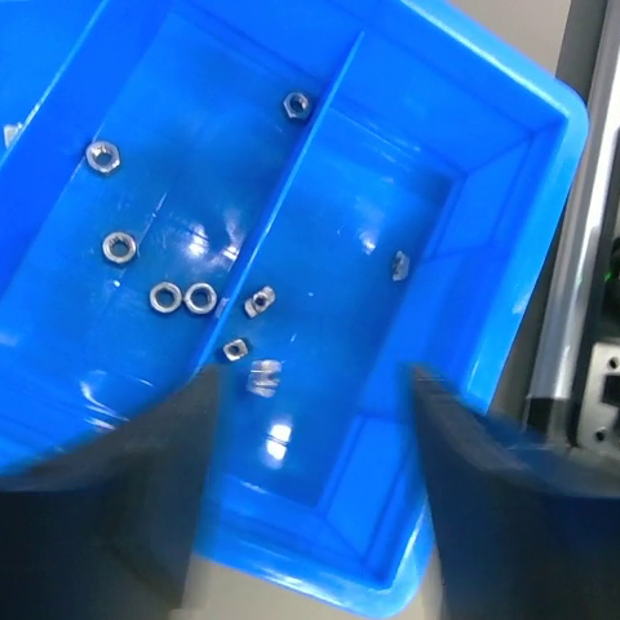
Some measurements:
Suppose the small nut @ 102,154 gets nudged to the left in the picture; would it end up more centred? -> no
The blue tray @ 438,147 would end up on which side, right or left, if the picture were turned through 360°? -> right
